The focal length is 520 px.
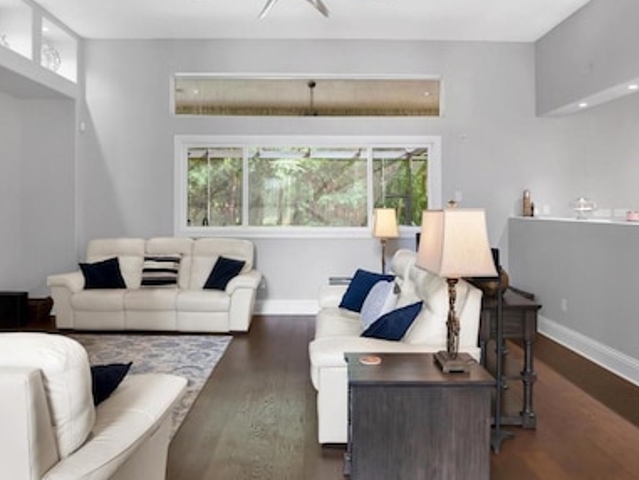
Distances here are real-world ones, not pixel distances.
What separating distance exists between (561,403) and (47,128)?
5808mm

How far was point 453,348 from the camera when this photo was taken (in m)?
2.58

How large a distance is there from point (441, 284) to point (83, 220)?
4725 mm

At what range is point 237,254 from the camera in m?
5.87

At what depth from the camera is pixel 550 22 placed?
549cm

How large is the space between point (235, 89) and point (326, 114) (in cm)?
114

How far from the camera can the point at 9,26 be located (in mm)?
4937

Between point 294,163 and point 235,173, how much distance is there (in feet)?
2.39

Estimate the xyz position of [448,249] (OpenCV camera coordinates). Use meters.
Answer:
(0.59, 0.04, 2.42)

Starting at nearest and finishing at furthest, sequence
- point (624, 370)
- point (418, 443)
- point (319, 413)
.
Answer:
point (418, 443) < point (319, 413) < point (624, 370)

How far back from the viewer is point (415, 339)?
9.79 feet

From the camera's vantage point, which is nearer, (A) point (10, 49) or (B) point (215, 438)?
(B) point (215, 438)

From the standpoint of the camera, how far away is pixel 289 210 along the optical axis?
6.32m

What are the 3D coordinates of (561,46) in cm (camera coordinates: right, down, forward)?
(257, -207, 550)

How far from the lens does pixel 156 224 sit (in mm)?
6205

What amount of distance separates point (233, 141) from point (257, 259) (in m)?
1.44

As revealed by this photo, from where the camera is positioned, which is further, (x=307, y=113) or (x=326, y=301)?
(x=307, y=113)

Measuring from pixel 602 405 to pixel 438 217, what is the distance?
2148 mm

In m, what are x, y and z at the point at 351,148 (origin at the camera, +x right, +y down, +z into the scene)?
(0.38, -1.12, 6.26)

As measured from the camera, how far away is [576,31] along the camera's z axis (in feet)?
17.0

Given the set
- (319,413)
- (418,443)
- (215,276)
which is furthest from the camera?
(215,276)

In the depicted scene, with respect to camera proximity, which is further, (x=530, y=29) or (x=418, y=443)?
(x=530, y=29)

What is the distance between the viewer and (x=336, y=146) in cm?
623
